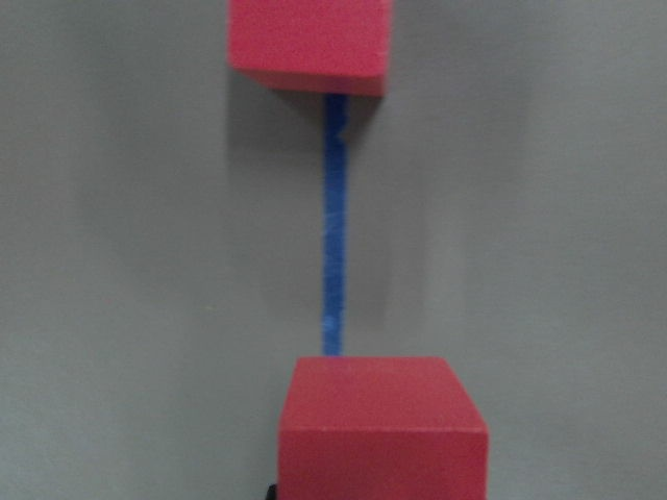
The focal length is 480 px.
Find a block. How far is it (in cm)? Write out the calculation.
Position in the image: (376, 427)
Edge pixels: (279, 428), (486, 428)
Apparent span = 486 - 279 = 207 px
Actual span ≈ 4.9 cm
Depth = focal length · actual span / apparent span = 480 · 4.9 / 207 = 11.4 cm
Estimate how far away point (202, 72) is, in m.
0.203
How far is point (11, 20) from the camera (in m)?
0.209
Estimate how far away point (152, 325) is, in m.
0.228
